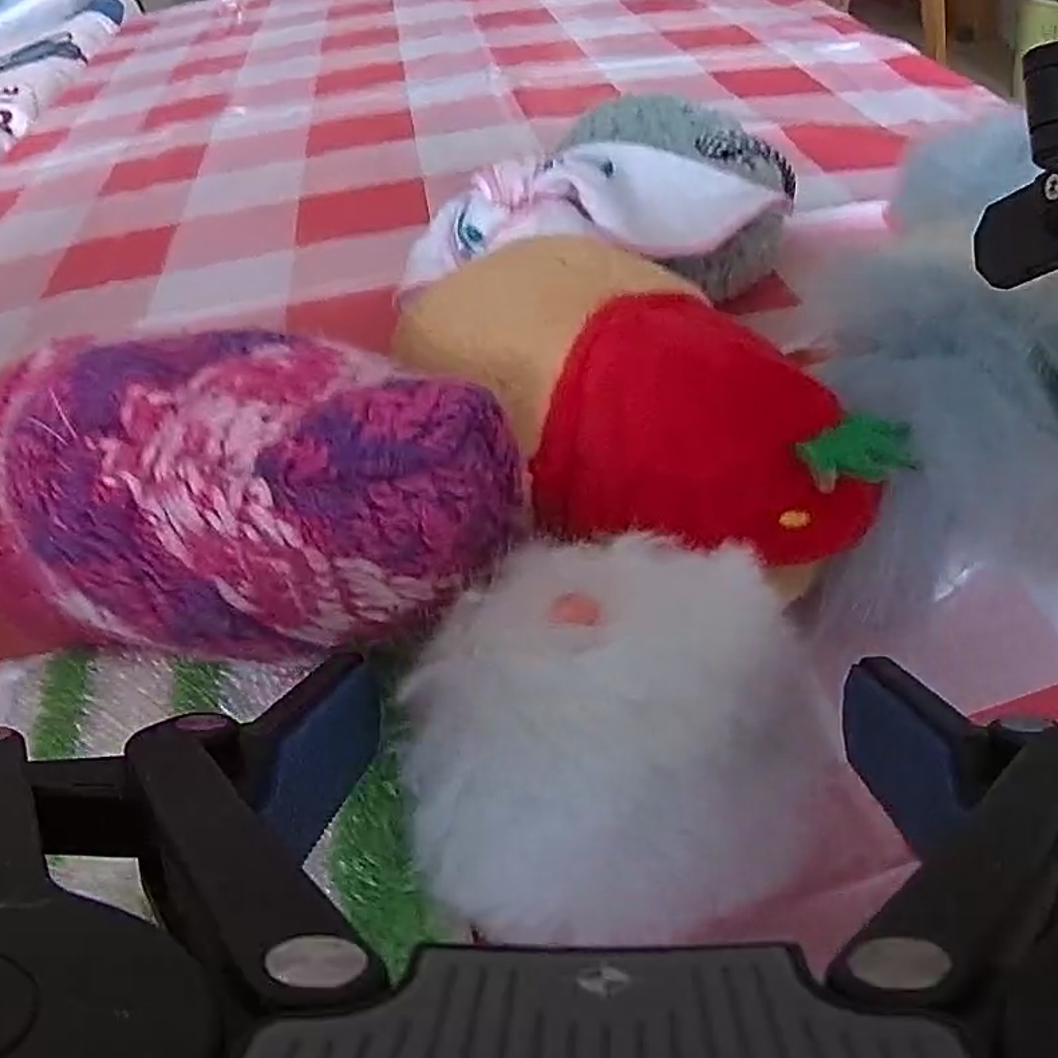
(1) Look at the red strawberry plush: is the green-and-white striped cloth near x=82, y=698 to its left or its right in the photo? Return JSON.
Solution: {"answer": "left"}
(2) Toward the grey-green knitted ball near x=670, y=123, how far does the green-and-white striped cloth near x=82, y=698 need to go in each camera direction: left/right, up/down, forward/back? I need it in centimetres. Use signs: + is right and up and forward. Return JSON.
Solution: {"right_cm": 12.5, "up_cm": 15.3, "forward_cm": 13.3}
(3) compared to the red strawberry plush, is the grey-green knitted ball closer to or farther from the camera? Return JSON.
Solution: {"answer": "farther"}
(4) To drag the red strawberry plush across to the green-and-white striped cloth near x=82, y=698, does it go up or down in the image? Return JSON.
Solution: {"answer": "down"}
